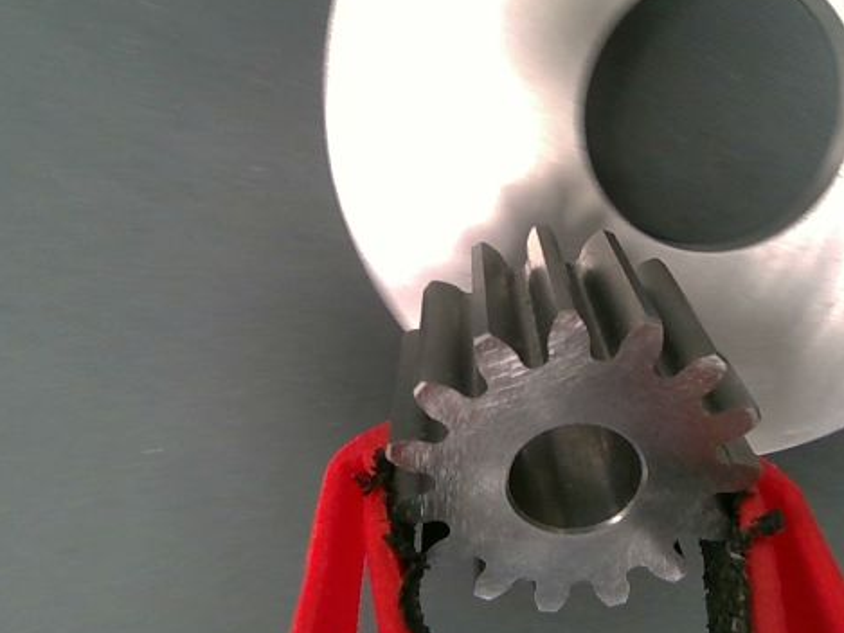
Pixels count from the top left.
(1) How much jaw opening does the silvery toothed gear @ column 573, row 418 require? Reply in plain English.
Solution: Something like 1.5 in.
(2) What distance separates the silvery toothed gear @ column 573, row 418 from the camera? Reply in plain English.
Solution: 3.0 in, roughly.
